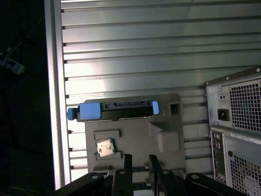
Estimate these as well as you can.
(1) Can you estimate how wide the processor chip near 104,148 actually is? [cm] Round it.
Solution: 3 cm
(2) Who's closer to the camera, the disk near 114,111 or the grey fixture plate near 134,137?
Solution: the disk
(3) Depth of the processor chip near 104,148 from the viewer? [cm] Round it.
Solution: 34 cm
